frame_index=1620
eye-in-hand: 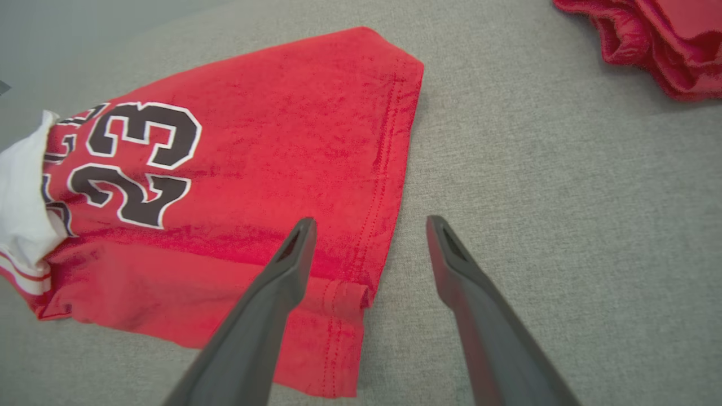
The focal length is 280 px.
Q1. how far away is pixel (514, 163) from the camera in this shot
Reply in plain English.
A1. Close to 17.0 centimetres.

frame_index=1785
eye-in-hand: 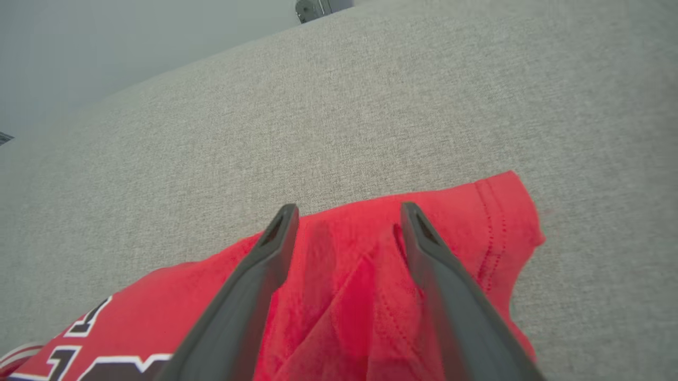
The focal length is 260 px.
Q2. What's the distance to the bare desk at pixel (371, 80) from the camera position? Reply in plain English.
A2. 18.8 centimetres.

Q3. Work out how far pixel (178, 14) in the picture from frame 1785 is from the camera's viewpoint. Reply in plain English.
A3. Pixel (178, 14) in the picture from frame 1785 sits about 46.7 centimetres away.

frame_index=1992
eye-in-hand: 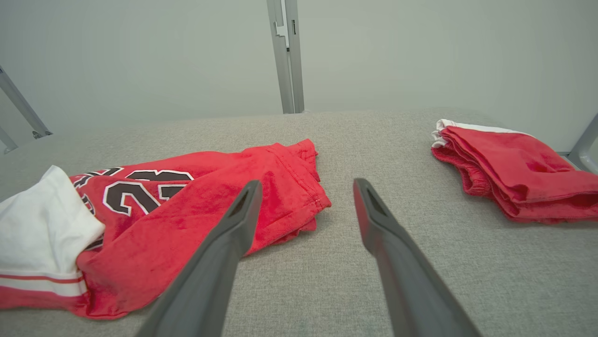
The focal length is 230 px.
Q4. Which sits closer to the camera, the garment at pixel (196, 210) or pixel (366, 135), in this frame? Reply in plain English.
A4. It's the garment at pixel (196, 210).

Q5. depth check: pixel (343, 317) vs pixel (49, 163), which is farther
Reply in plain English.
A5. I think pixel (49, 163).

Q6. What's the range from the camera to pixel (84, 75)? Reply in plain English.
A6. Approximately 73.7 centimetres.

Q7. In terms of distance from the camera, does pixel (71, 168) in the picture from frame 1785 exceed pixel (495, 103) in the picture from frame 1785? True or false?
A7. True.

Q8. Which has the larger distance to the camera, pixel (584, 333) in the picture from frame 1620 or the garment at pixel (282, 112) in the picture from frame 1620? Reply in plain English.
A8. It's the garment at pixel (282, 112) in the picture from frame 1620.

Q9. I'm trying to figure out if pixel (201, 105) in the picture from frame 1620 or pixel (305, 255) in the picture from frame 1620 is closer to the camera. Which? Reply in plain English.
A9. I'd say pixel (305, 255) in the picture from frame 1620.

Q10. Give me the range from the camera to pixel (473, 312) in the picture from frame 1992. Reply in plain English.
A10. It's about 17.4 centimetres away.

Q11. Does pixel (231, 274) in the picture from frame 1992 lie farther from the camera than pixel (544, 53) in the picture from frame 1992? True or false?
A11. False.

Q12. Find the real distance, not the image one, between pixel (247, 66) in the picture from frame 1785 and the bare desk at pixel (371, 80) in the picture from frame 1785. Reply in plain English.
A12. It comes to 12.1 centimetres.

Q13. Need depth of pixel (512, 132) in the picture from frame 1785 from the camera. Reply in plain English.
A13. 14.7 centimetres from the camera.

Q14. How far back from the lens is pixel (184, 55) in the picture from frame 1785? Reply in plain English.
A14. Depth: 54.4 centimetres.

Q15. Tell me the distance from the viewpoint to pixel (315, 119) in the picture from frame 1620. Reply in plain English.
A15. Depth: 18.4 centimetres.

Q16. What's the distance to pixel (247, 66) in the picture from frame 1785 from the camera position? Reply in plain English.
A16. Maybe 23.5 centimetres.

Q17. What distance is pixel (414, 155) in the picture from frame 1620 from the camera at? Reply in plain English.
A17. It's about 18.4 centimetres away.

